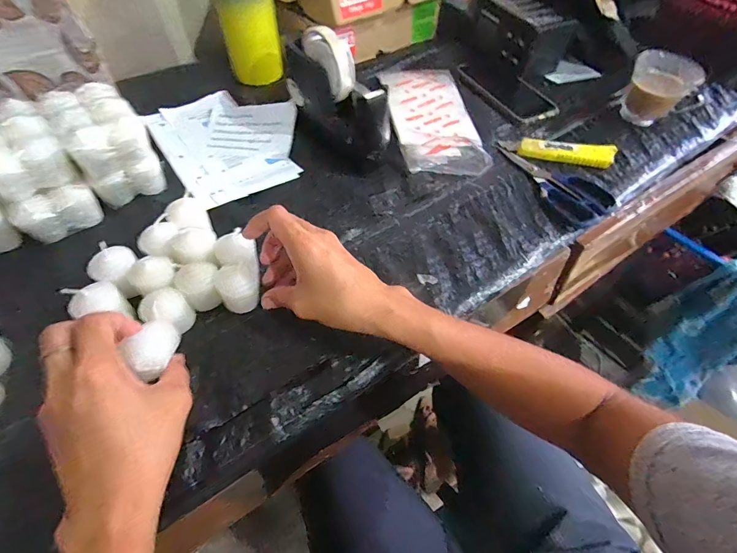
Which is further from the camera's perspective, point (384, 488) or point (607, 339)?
point (607, 339)

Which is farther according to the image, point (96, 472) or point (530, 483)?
point (530, 483)

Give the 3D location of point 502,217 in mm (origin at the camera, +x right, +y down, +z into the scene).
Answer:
(162, -72, 460)

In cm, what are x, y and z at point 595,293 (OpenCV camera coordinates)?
(67.5, 5.2, 113.2)

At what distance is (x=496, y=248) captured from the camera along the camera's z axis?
1.423 feet

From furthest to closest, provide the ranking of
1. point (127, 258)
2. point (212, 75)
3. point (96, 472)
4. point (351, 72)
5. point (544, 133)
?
1. point (212, 75)
2. point (544, 133)
3. point (351, 72)
4. point (127, 258)
5. point (96, 472)

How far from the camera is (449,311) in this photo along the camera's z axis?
38.6 centimetres

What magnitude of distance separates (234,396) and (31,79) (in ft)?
1.66

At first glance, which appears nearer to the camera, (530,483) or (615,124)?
(530,483)

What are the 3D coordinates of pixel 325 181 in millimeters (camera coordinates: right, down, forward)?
(-53, -116, 465)

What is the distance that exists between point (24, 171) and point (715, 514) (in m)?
0.59

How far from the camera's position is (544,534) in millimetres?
446

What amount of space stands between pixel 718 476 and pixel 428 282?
0.829 feet

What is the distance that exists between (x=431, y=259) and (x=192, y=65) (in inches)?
23.60

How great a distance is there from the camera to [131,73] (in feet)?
2.08

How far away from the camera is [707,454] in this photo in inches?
8.99

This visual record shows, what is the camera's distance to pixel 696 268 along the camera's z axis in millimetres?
842

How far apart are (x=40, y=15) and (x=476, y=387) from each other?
2.056ft

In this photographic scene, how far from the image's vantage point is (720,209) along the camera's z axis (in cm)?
80.0

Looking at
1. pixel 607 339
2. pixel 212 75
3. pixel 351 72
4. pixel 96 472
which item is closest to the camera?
pixel 96 472

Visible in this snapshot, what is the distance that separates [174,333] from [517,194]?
42.0 cm

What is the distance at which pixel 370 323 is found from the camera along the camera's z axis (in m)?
0.32

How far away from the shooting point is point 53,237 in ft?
1.35
